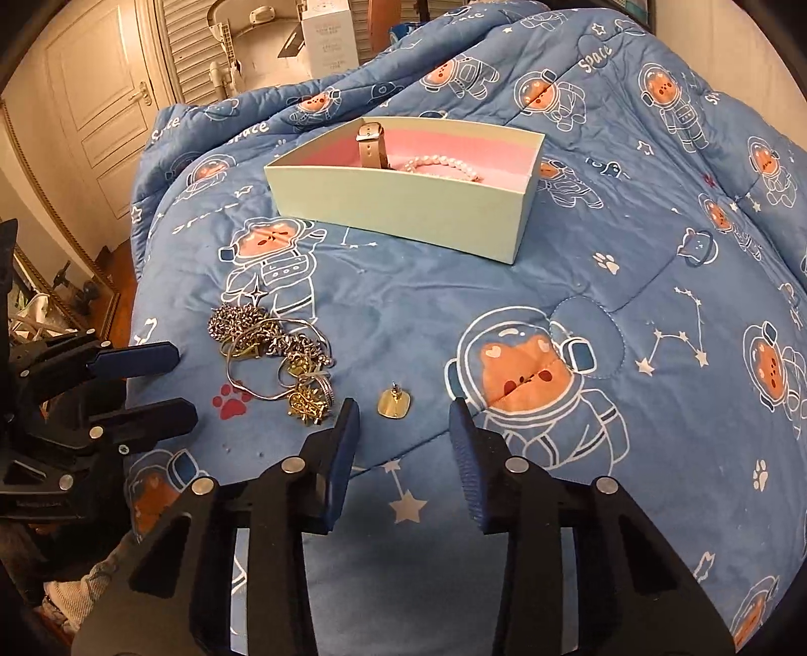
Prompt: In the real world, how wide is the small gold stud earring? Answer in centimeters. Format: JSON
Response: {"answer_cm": 1.4}

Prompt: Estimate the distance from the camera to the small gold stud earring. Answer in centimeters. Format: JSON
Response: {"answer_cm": 13.2}

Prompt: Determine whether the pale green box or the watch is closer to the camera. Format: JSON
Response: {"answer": "pale green box"}

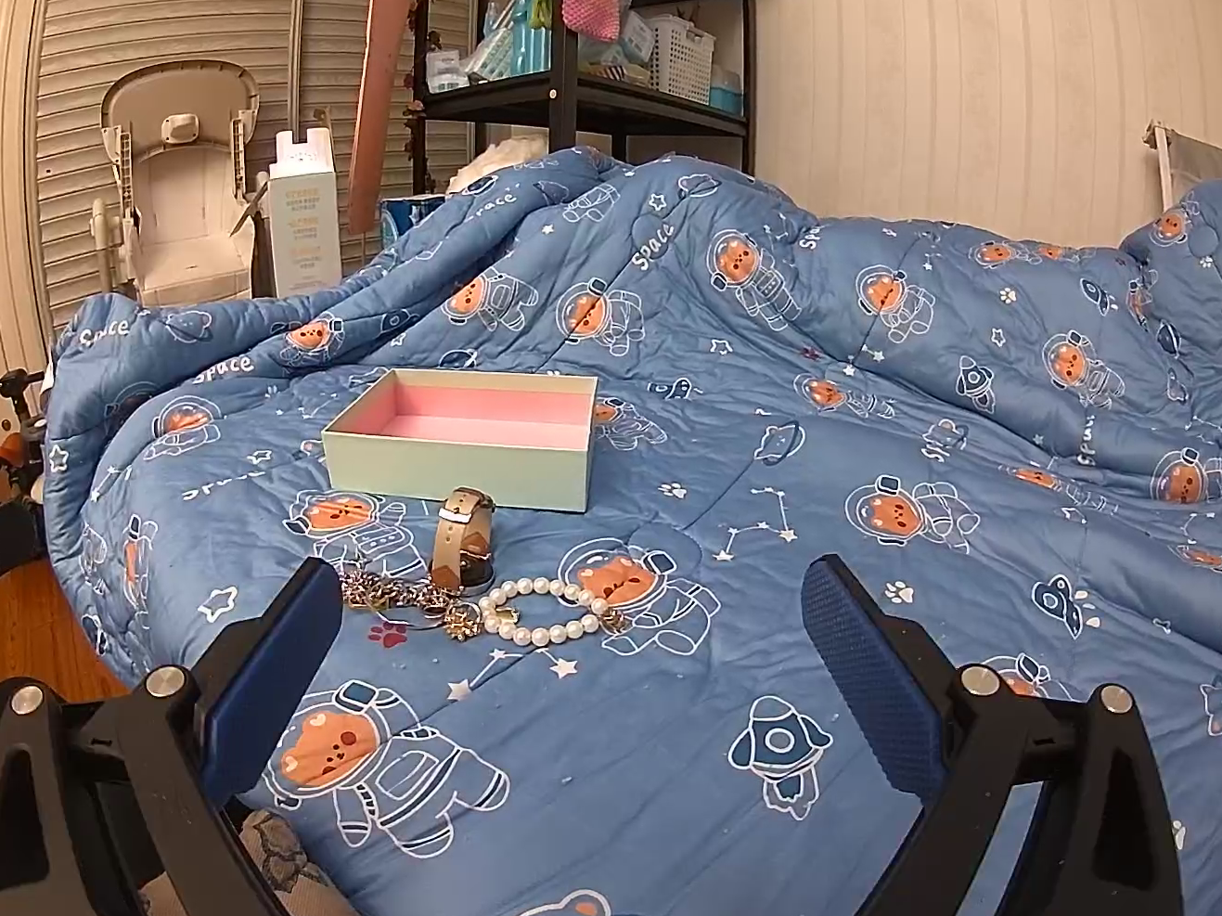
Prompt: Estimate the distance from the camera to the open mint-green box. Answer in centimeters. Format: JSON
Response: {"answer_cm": 39.2}

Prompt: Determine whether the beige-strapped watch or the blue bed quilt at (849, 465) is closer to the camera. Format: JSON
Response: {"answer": "beige-strapped watch"}

